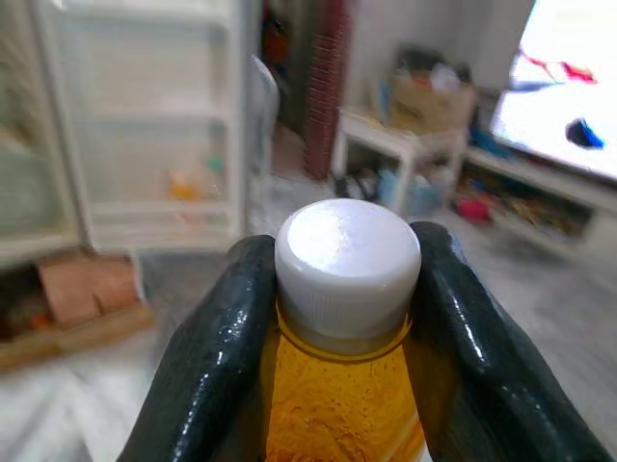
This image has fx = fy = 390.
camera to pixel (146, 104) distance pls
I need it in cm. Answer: 87
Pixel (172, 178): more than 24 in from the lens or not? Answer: yes
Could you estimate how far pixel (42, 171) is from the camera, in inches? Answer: 39
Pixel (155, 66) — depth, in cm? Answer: 84
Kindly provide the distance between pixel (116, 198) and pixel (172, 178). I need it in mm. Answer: 140
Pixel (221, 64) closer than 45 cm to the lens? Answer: no
